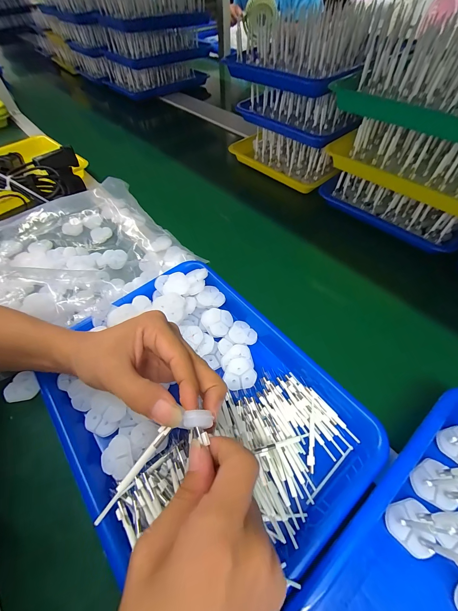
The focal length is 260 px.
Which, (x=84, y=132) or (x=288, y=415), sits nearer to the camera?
(x=288, y=415)

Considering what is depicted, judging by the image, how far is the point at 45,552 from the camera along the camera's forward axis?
23.1 centimetres

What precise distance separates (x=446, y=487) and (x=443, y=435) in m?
0.046

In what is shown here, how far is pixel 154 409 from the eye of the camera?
0.170m

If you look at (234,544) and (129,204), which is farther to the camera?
(129,204)

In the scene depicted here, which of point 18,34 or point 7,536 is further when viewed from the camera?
point 18,34

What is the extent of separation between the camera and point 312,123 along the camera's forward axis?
0.496 m

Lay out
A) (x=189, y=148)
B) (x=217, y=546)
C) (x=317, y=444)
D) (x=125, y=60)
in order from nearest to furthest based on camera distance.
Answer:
(x=217, y=546) < (x=317, y=444) < (x=125, y=60) < (x=189, y=148)

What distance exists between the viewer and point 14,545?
23.9 cm

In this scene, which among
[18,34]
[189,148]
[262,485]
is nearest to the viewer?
[262,485]

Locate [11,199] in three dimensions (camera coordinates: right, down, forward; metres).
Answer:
(-0.420, -0.205, 0.497)

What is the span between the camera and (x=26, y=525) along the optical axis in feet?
0.794

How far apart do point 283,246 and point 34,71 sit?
6.563 ft

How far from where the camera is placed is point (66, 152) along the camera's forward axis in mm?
517

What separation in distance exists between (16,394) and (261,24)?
1.479 m

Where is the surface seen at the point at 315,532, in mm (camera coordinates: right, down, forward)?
(72, 188, 214)

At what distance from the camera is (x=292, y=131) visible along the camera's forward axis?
48.4 centimetres

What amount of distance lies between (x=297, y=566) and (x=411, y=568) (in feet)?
0.319

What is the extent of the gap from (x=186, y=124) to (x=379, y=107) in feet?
2.756

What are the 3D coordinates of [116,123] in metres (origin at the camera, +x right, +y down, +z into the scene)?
(-0.414, -0.669, 0.950)

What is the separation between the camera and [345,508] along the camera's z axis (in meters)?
0.218

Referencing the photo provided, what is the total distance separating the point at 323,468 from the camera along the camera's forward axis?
25.1 centimetres

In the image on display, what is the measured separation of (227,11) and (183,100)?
563 mm
